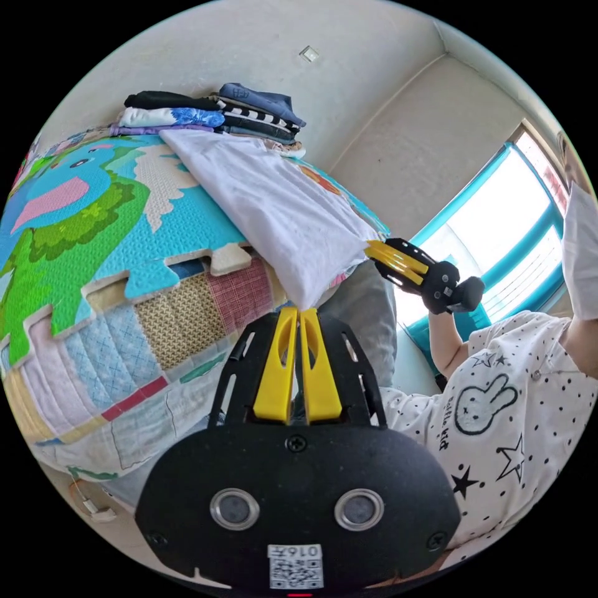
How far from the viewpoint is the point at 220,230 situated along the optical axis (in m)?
0.181

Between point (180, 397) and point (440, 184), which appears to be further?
point (440, 184)

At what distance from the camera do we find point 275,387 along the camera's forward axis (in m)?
0.069

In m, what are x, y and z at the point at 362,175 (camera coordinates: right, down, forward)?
(0.623, -1.347, 1.477)

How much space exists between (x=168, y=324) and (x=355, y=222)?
455mm

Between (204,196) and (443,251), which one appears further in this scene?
(443,251)

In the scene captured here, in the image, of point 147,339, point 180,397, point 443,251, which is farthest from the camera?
point 443,251

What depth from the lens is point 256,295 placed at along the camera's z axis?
0.708ft

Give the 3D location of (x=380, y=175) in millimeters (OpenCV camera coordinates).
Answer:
(782, -1291, 1380)

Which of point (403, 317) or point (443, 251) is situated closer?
point (443, 251)

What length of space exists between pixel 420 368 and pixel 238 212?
2.297 metres

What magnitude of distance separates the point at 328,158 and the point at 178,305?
2.068 meters

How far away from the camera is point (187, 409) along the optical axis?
190 millimetres

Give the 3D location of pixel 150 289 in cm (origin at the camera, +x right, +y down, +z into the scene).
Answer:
(-12.5, -1.2, 11.1)

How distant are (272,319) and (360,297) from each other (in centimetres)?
36.6

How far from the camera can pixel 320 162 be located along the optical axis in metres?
1.462

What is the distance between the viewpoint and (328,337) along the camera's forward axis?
93 millimetres

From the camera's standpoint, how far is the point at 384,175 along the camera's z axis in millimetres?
1360

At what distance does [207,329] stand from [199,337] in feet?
0.041

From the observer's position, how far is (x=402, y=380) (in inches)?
56.09

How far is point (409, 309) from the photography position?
196.3cm

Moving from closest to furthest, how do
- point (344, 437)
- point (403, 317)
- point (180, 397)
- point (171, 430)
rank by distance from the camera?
point (344, 437)
point (171, 430)
point (180, 397)
point (403, 317)

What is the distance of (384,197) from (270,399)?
1944 mm
